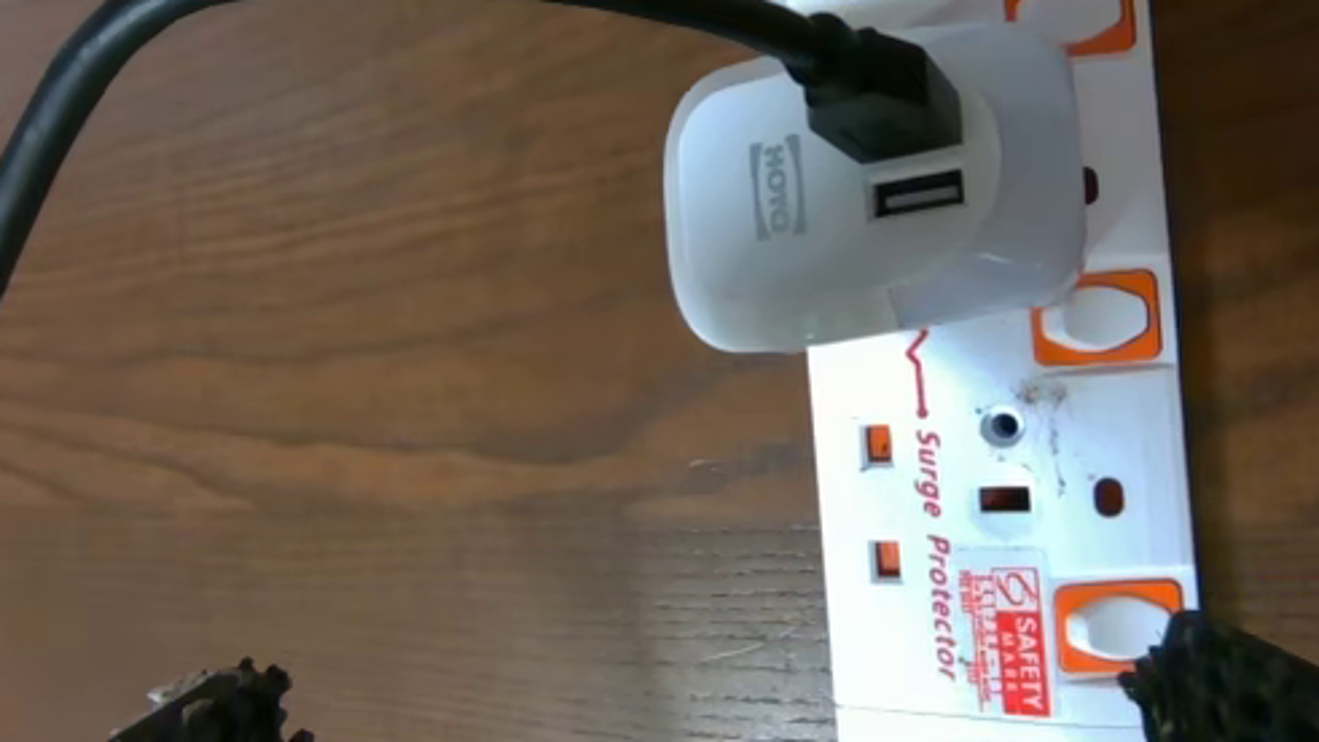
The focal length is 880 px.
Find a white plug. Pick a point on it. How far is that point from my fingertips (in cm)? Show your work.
Where the fingertips would meet: pixel (680, 719), depth ≈ 9.5 cm
White plug: pixel (831, 251), depth ≈ 13.6 cm
Forward = object depth - fingertip depth = 13.6 - 9.5 = 4.1 cm
Right of the fingertips ≈ 2.4 cm
Down from the fingertips ≈ -5.8 cm
Total distance = √(forward² + right² + down²) = √(4.1² + 2.4² + (-5.8)²) = 7.5 cm
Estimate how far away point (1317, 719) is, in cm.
6.9
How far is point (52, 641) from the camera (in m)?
0.334
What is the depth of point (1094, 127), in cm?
15.2
